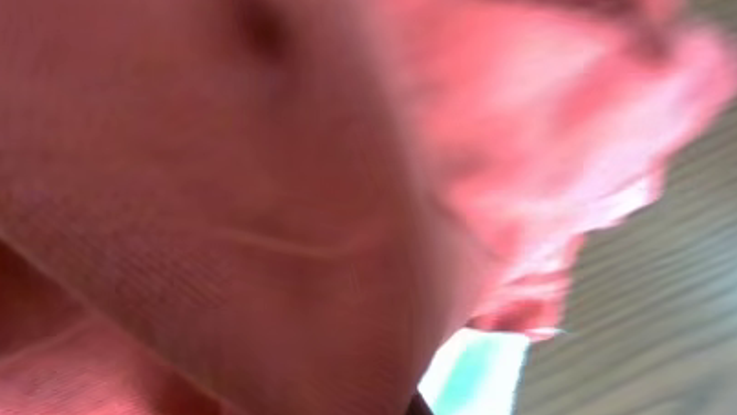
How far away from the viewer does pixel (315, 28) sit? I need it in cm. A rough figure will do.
15cm
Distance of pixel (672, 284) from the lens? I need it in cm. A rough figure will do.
23cm
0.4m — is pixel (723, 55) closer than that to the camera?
yes
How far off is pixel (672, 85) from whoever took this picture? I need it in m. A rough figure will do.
0.21m
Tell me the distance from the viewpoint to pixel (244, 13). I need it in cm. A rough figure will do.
14cm
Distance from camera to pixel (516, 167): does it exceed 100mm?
yes
